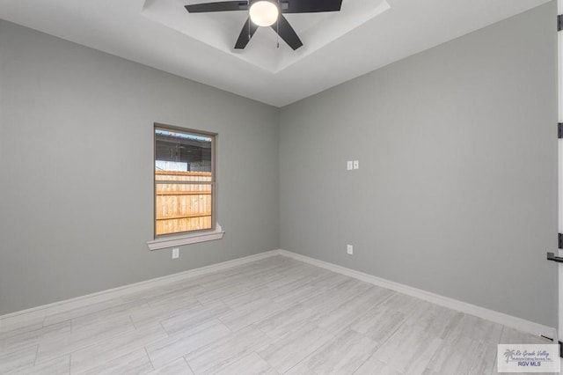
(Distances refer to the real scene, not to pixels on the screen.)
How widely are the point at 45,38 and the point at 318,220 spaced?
12.5ft

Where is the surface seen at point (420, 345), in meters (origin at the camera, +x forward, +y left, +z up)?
(1.81, -1.08, -1.23)

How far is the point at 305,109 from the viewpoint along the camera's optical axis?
3.93 meters

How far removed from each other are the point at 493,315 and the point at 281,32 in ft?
10.8

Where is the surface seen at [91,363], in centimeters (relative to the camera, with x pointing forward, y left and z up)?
(163, 133, -123)

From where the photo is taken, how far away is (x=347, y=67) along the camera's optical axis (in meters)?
2.94

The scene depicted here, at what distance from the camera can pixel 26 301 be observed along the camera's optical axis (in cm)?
218

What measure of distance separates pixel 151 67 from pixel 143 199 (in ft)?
5.47

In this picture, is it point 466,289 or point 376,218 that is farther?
point 376,218

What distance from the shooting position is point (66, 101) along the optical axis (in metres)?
2.40

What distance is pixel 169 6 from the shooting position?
7.27 feet

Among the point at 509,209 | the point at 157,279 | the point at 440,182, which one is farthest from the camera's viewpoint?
the point at 157,279

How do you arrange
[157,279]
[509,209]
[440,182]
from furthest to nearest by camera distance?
[157,279] > [440,182] > [509,209]

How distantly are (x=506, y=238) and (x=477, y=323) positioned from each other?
80cm

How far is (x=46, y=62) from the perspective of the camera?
230cm

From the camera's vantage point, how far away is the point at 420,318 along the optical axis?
2.19 m

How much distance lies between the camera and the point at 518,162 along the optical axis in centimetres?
203

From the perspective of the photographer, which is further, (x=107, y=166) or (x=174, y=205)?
(x=174, y=205)

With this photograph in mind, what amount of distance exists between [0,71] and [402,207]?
422cm

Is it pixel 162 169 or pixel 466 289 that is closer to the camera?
pixel 466 289

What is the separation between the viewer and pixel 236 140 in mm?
3773

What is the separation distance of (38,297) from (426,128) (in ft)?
14.1

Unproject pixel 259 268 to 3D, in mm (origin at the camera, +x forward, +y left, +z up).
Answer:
(3600, 347, -1245)
